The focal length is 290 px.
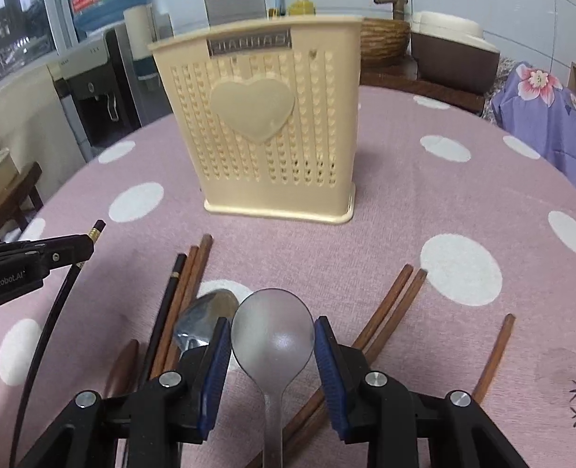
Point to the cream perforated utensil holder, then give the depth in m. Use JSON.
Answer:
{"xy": [263, 137], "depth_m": 0.191}

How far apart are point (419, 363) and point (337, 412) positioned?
100 mm

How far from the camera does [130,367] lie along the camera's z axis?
0.142 meters

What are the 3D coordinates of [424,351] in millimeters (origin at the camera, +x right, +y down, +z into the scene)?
(82, 68, 147)

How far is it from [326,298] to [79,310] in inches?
7.74

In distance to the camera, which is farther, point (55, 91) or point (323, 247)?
point (55, 91)

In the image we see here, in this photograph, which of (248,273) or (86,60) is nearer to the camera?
(248,273)

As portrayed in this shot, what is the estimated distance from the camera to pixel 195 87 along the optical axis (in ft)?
0.562

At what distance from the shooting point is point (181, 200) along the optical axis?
0.277m

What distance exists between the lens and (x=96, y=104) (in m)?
0.763

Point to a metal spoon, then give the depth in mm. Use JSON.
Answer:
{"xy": [273, 334], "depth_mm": 113}

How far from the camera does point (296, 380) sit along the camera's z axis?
14.3cm

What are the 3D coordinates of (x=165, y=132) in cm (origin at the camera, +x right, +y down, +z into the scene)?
(-20.1, -17.3, 43.0)

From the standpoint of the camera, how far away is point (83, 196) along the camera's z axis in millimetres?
317

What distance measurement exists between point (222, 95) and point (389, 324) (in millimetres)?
178

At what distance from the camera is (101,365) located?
0.495ft

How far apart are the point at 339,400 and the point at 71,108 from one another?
1189mm

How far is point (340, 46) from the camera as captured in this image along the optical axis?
0.135 metres
